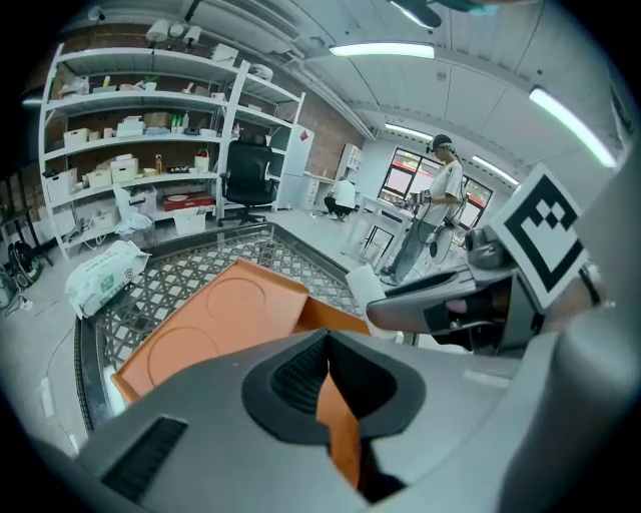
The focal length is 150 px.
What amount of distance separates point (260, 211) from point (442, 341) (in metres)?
2.701

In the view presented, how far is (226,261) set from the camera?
35.0 centimetres

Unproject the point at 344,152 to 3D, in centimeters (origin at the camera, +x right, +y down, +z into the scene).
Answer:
(62.9, -308.2, 399.8)

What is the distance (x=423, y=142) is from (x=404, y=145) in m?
0.633

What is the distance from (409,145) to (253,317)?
19.703ft

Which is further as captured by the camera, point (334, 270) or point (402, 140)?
point (402, 140)

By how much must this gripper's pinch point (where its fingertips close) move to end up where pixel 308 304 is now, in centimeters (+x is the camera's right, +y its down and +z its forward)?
(-3.2, 2.9, 13.7)

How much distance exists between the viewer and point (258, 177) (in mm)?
1747

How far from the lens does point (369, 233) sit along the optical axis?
257.4cm

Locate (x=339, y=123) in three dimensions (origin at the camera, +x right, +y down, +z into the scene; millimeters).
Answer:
(422, -3480, 3229)

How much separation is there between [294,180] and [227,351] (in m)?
2.923

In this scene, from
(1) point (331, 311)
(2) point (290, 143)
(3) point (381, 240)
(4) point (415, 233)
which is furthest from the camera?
(3) point (381, 240)

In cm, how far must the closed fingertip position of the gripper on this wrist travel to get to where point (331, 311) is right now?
13.8

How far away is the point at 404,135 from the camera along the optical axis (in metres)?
3.726

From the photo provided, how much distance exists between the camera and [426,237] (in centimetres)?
133.3

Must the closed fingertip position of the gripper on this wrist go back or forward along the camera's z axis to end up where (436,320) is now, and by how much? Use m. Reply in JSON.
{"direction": "back", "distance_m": 0.020}

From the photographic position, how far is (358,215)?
1.764 metres

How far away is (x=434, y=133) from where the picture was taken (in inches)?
103.84

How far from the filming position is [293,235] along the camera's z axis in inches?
21.26

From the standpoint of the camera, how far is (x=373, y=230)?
98.63 inches

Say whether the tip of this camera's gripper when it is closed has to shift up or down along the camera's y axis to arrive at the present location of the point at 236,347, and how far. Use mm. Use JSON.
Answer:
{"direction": "down", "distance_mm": 46}

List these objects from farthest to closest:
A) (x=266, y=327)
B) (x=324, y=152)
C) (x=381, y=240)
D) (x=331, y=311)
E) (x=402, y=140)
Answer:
1. (x=402, y=140)
2. (x=324, y=152)
3. (x=381, y=240)
4. (x=331, y=311)
5. (x=266, y=327)

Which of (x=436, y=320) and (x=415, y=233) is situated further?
(x=415, y=233)

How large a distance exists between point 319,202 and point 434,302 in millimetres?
4118

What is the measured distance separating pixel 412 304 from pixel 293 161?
2817 millimetres

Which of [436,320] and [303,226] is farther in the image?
[303,226]

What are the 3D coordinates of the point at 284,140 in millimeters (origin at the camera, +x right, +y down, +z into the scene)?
(-607, -1835, 2037)
